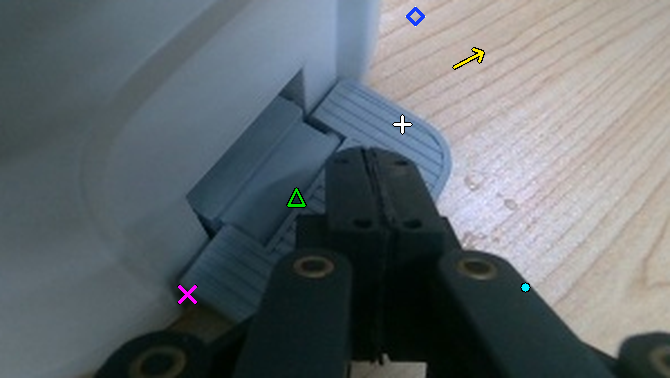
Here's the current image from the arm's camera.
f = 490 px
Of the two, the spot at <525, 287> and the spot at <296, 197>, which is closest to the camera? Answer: spot at <525, 287>
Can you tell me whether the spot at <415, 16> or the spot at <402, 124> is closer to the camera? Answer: spot at <402, 124>
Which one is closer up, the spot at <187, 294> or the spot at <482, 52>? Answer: spot at <187, 294>
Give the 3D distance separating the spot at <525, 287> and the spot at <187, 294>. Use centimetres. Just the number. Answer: 6.5
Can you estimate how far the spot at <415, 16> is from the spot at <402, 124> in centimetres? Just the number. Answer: 5.2
